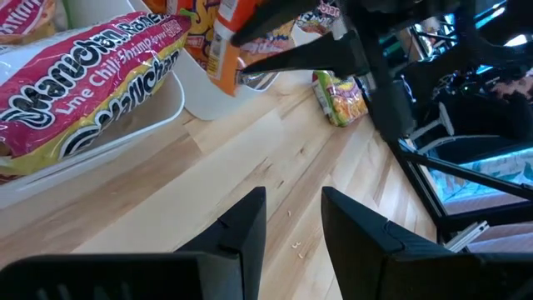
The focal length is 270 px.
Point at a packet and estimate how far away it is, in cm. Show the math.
Pixel: (80, 76)
Edge pixels: (74, 31), (105, 129)
Size in the image = √((105 − 74)² + (129 − 31)²) = 103 px
True size ≈ 4.5 cm
Depth = focal length × true size / size in the image = 270 × 4.5 / 103 = 11.8 cm
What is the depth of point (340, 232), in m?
0.09
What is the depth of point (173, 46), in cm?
15.5
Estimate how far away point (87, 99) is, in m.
0.11
